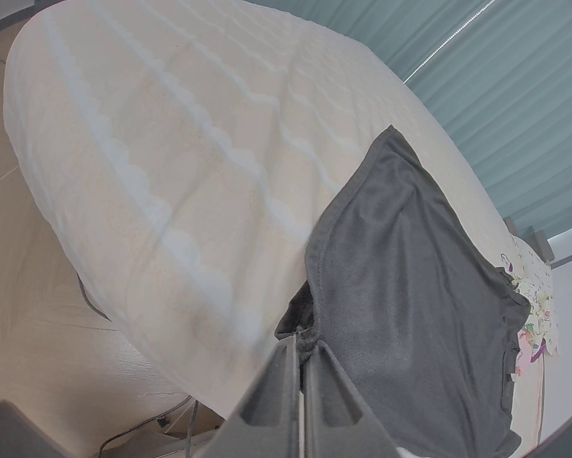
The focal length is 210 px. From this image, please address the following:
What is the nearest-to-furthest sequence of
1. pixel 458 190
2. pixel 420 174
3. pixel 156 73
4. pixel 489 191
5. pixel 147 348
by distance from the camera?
pixel 147 348, pixel 156 73, pixel 420 174, pixel 458 190, pixel 489 191

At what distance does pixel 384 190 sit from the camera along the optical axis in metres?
0.24

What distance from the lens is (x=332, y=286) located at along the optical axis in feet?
0.49

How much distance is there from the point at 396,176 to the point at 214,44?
1.007ft

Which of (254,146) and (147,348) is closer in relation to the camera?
(147,348)

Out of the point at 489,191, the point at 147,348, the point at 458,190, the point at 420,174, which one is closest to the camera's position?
the point at 147,348

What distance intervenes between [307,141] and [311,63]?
257 mm

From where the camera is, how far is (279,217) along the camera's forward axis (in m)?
0.16

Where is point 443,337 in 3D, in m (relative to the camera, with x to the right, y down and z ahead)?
(0.172, 0.120, 0.186)

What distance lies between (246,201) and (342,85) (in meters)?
0.36

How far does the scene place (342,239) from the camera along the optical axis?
0.571 feet

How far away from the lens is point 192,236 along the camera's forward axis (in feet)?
0.41

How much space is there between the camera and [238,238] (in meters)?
0.14

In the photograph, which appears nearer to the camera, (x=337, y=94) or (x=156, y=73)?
(x=156, y=73)

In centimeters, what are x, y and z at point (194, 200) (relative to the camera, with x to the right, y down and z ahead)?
(-5.9, -1.8, 13.5)

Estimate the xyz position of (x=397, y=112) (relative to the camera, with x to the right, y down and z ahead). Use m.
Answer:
(0.296, -0.316, 0.494)

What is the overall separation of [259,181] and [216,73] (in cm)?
15.0

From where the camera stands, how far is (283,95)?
239mm

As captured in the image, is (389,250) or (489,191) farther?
(489,191)

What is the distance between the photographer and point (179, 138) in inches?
5.84

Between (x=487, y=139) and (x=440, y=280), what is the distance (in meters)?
1.55

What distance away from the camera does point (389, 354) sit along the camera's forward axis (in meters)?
0.14

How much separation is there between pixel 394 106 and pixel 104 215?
657 millimetres
